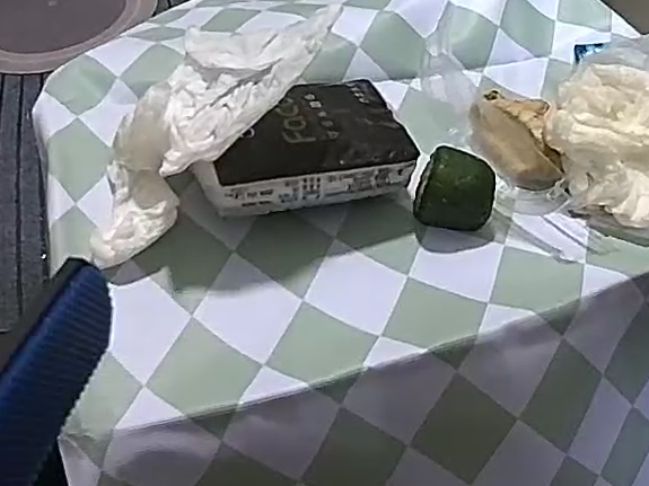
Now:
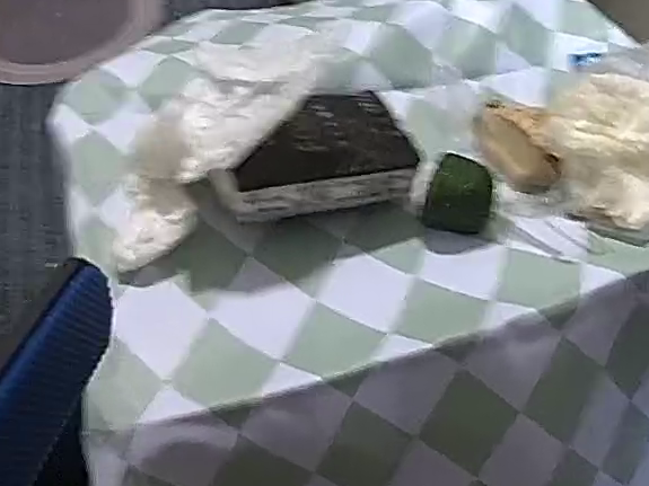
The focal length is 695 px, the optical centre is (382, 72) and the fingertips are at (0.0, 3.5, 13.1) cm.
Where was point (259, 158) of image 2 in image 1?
[244, 149]
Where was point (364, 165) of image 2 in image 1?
[355, 158]
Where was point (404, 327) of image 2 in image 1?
[397, 330]
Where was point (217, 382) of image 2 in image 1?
[198, 386]
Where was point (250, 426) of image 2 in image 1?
[232, 433]
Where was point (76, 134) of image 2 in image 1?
[58, 123]
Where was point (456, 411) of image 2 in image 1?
[451, 417]
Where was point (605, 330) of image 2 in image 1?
[608, 334]
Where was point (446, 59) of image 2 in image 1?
[443, 48]
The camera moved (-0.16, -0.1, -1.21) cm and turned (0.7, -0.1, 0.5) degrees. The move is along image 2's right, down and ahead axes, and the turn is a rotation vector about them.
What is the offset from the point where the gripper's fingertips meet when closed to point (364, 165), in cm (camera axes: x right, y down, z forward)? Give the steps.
Same point in image 1: (355, 158)
Lens distortion: small
Corrected for the turn = (355, 158) rotated by (-0.7, 0.1, -0.5) degrees = (357, 167)
Shift in x = 357 - 364 = -7 px, too small to triangulate
Estimated depth ≈ 24.8 cm
Right of the camera = (x - centre x) · depth / focal length = (364 - 382) · 24.8 / 695 = -0.6 cm
Down from the camera = (y - centre y) · depth / focal length = (165 - 72) · 24.8 / 695 = 3.3 cm
Offset = (right, down, depth) - fingertips = (-0.6, 3.3, 24.8) - (0.0, 3.5, 13.1) = (-0.6, -0.2, 11.7) cm
Would closing now pinch that exact spot? no
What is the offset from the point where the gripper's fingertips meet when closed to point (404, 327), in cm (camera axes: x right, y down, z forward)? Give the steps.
Same point in image 1: (397, 330)
Lens distortion: too large to triangulate
Estimated depth ≈ 21.4 cm
Right of the camera ≈ 0.7 cm
Down from the camera ≈ 8.3 cm
Offset = (right, down, depth) - fingertips = (0.7, 8.3, 21.4) - (0.0, 3.5, 13.1) = (0.7, 4.8, 8.3) cm
Would closing now pinch that exact spot? no
